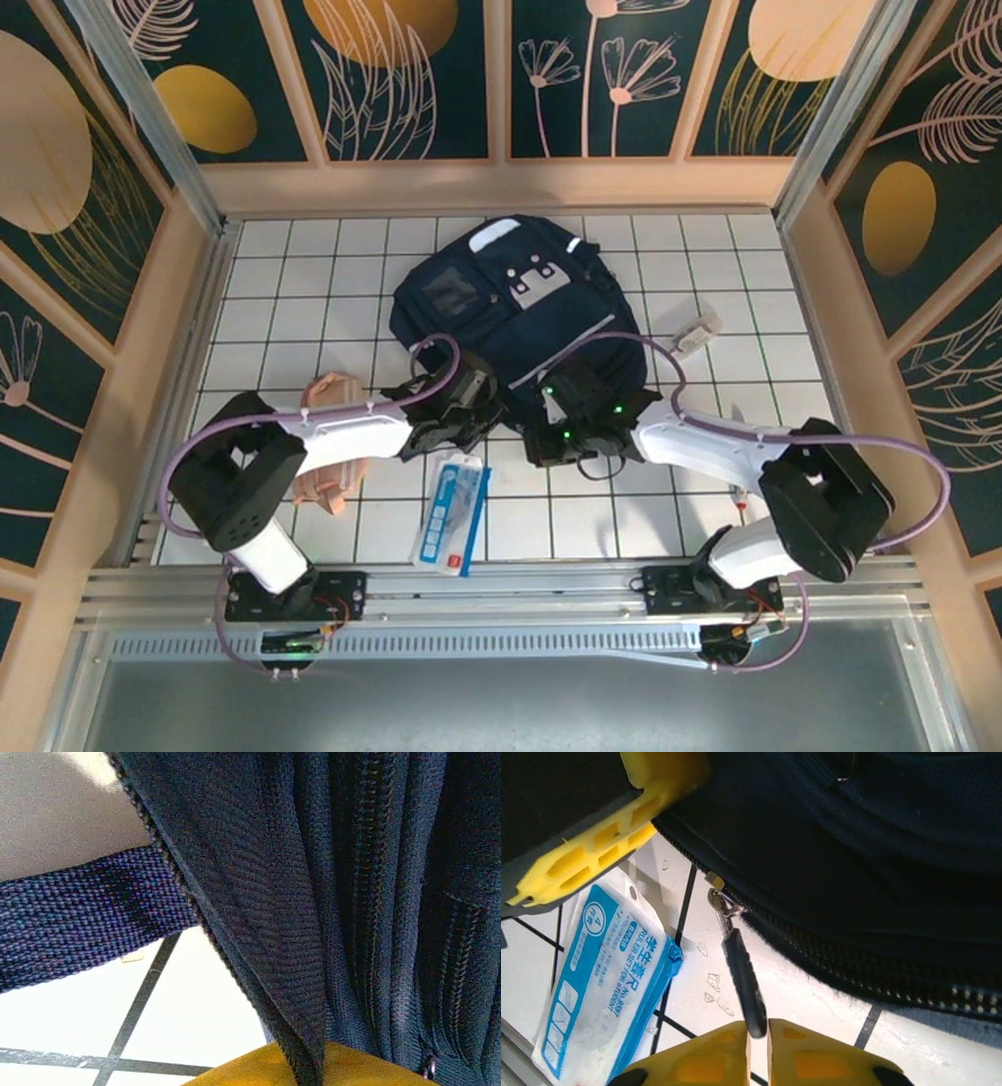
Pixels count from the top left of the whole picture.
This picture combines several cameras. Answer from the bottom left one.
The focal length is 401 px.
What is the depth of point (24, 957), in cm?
8.5
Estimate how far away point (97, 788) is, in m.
0.085
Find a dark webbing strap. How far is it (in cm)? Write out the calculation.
Pixel: (65, 922)
Endpoints: (58, 871), (87, 969)
Size in pixels = √((87 − 58)² + (969 − 871)²) = 102 px
Actual size ≈ 2.4 cm
Depth = focal length × actual size ÷ size in pixels = 401 × 2.4 ÷ 102 = 9.4 cm
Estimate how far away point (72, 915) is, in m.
0.088
